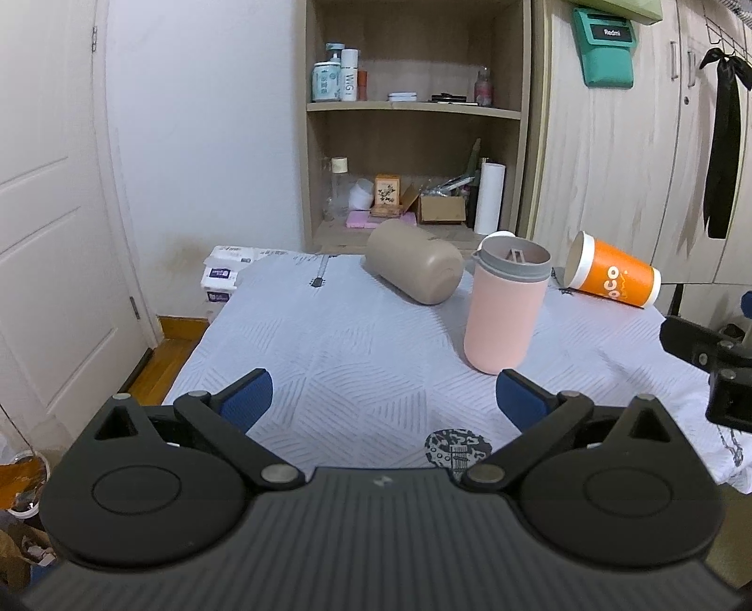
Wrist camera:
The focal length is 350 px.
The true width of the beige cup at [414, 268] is 7.4 centimetres.
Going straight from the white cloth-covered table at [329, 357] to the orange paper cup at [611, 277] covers 36.5 centimetres.
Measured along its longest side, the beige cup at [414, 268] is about 12.2 centimetres.
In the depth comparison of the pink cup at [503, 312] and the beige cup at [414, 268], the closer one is the pink cup.
